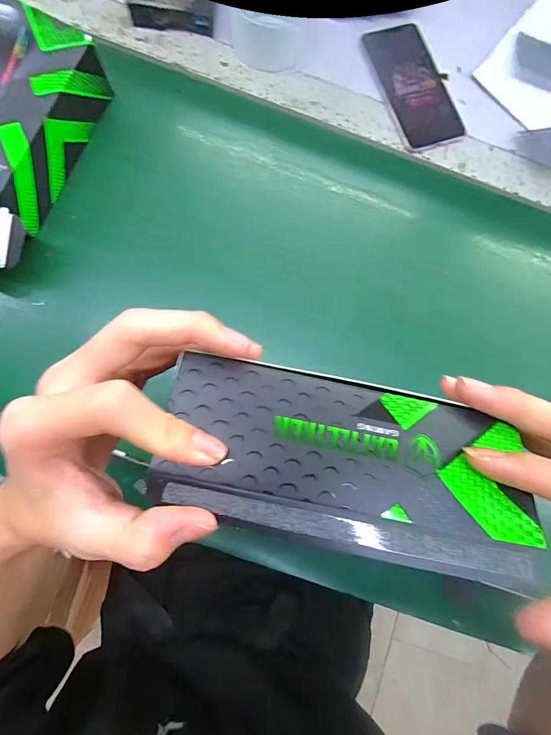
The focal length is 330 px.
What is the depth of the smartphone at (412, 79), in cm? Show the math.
Opposite edges: (388, 27), (438, 146)
True span across the view ≈ 14.9 cm
Span in the image = √((438 − 388)² + (146 − 27)²) = 129 px
Depth = focal length × true span / span in the image = 330 × 14.9 / 129 = 38.1 cm
